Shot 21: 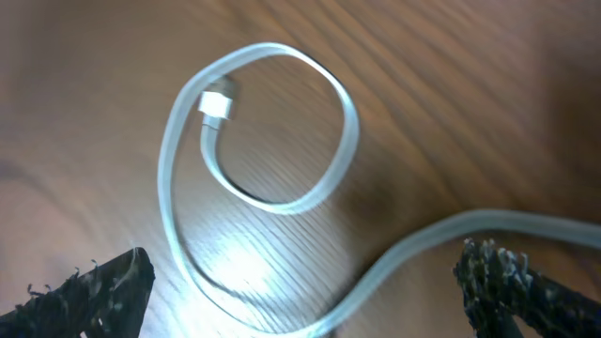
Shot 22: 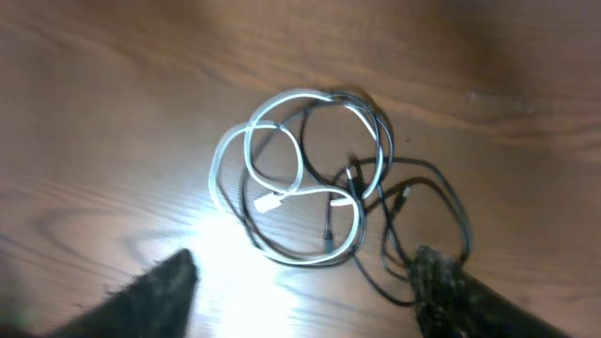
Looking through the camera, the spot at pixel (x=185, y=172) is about three hundred sixty-eight millimetres away.
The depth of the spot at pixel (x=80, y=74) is three hundred fifty-four millimetres.
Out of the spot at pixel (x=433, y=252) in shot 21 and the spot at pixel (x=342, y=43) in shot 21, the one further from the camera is the spot at pixel (x=342, y=43) in shot 21.
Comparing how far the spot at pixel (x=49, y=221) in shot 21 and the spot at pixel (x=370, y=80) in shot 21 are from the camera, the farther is the spot at pixel (x=49, y=221) in shot 21.
